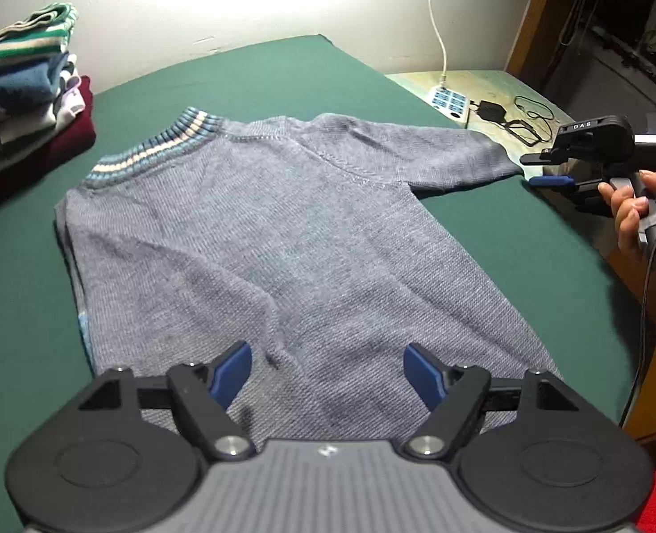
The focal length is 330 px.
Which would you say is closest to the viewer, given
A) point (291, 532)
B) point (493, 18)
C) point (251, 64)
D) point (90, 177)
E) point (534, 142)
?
point (291, 532)

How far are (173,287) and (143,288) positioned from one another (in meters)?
0.025

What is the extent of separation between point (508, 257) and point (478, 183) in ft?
0.326

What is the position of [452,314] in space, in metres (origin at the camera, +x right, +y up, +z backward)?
(0.089, -0.034, -0.224)

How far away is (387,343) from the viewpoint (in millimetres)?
197

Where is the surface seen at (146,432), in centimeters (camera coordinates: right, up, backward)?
(-4.0, -3.6, -5.8)

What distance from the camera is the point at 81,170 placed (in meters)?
0.303

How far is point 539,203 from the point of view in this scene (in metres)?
0.327

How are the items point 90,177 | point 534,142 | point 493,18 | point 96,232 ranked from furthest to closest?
point 493,18 → point 534,142 → point 90,177 → point 96,232

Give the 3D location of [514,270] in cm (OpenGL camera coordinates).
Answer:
(16.7, -0.4, -26.6)

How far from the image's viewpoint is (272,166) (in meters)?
0.306

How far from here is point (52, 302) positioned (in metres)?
0.208

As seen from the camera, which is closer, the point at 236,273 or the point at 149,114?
the point at 236,273

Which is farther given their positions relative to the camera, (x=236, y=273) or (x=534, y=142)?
(x=534, y=142)

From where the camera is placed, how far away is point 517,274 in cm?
26.4

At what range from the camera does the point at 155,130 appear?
0.350 meters

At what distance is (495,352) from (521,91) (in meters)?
1.084

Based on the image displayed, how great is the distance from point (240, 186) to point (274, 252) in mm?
89

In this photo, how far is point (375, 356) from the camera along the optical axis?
19.1cm

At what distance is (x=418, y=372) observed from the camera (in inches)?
4.57

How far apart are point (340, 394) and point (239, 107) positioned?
36.8 cm

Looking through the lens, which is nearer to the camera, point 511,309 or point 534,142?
point 511,309

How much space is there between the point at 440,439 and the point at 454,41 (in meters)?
1.114
